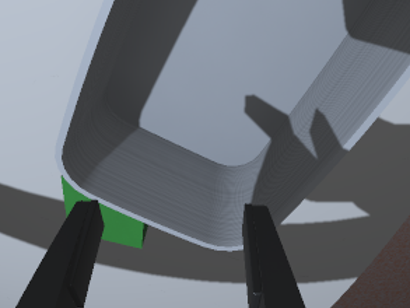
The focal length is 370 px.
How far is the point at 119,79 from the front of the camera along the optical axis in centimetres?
23.2

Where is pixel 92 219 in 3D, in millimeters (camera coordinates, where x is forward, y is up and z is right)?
(97, -18, -30)

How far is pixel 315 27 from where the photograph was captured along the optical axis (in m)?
0.196

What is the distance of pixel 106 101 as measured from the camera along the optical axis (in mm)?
241

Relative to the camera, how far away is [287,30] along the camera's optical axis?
20.0cm

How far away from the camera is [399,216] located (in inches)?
11.40

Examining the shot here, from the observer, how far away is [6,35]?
0.222 m

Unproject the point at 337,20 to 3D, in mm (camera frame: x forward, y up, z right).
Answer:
(192, 75, 77)

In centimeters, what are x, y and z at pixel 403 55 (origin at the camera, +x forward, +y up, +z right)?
(13.6, 4.0, 8.4)

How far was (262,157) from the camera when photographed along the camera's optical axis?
0.248 meters

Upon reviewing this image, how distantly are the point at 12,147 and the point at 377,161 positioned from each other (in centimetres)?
29.5

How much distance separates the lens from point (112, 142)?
0.754 ft

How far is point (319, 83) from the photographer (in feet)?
0.683
